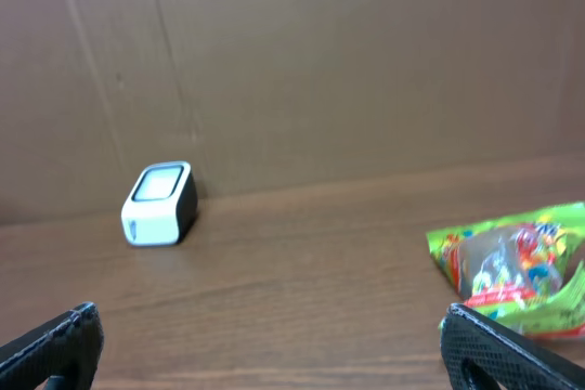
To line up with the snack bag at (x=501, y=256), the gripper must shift right.
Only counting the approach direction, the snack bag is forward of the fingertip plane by 16.5 centimetres.
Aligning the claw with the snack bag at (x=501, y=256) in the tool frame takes 18.6 centimetres to the right and 9.2 centimetres down.
